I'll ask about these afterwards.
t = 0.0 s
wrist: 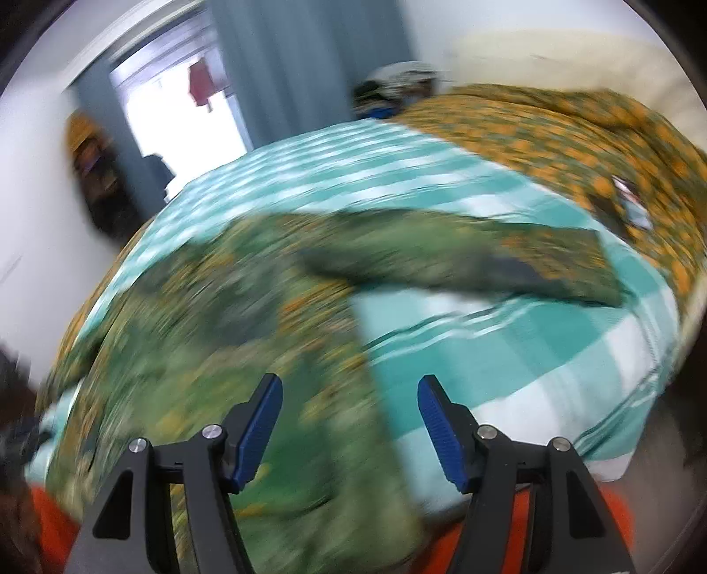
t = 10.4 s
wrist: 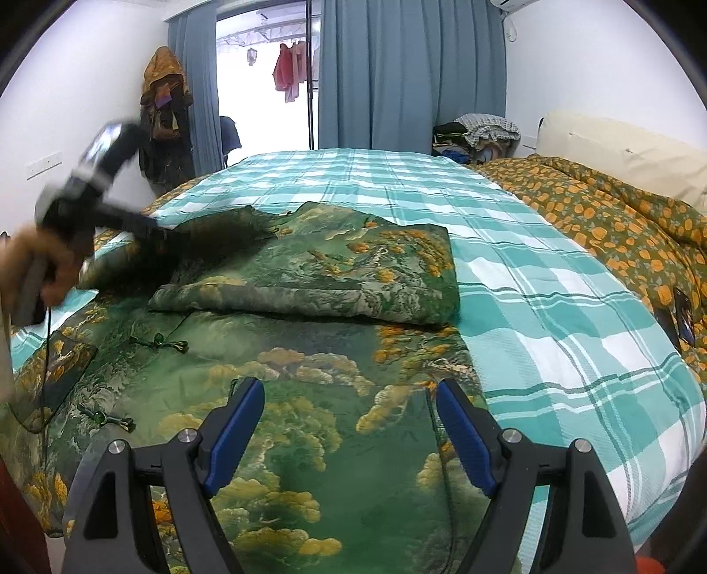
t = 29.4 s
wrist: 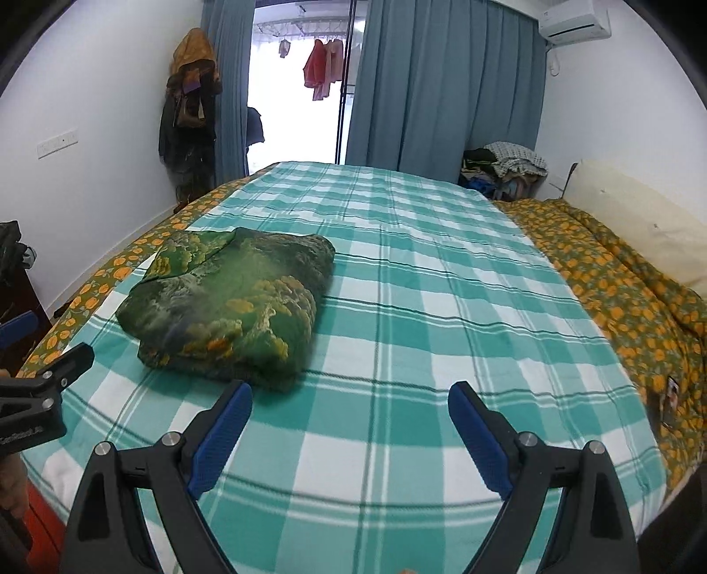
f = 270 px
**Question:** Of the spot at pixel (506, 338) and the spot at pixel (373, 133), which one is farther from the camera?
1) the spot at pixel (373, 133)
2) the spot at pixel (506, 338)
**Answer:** 1

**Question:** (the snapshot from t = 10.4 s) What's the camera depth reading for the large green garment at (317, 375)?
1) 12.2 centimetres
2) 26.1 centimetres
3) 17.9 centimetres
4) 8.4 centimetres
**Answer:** 3

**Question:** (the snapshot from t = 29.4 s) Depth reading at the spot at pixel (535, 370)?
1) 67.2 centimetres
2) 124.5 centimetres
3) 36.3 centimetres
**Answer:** 3

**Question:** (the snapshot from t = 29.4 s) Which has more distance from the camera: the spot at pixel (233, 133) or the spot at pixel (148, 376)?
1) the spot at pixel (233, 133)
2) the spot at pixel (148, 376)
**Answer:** 1

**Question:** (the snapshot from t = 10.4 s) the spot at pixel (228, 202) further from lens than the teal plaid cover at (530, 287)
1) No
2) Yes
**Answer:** 2

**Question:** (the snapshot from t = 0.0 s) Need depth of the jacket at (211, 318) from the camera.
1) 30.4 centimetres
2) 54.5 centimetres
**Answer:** 1

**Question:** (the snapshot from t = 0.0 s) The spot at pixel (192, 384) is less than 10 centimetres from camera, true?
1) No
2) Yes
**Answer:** 1

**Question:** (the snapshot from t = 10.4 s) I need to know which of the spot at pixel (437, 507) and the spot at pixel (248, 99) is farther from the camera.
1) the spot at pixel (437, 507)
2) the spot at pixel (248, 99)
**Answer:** 2

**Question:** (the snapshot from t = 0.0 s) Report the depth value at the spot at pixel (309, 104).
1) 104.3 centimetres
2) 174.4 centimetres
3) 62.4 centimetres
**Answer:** 2

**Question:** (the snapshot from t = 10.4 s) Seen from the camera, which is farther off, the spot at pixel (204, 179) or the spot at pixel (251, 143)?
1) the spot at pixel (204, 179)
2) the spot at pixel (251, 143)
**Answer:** 2

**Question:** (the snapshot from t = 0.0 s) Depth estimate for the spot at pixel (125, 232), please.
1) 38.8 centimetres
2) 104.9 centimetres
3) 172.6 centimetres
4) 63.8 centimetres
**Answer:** 3

